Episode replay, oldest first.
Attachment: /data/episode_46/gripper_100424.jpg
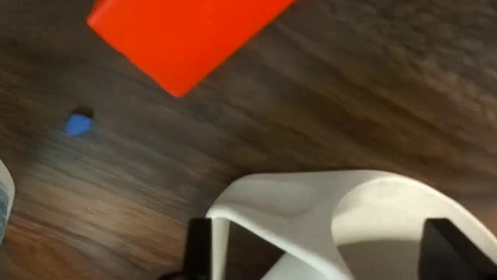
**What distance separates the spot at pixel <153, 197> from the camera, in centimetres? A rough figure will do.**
20 cm

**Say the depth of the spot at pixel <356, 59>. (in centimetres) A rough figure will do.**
16 cm

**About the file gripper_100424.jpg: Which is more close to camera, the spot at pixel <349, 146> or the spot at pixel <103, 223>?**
the spot at pixel <349, 146>

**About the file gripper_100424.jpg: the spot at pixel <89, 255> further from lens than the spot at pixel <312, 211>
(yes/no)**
yes

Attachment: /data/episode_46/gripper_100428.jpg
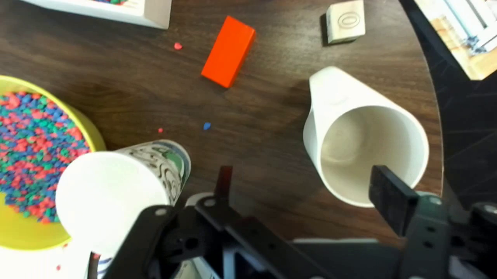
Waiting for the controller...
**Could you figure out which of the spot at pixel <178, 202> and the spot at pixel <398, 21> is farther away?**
the spot at pixel <178, 202>

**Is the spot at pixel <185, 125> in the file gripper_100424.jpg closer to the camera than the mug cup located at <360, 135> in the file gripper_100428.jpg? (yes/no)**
yes

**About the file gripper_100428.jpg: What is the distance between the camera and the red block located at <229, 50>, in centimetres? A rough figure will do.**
26 cm

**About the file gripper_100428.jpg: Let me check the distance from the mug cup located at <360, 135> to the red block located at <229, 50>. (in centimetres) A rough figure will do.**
16 cm

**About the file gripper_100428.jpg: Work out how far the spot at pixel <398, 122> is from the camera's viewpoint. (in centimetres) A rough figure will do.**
23 cm

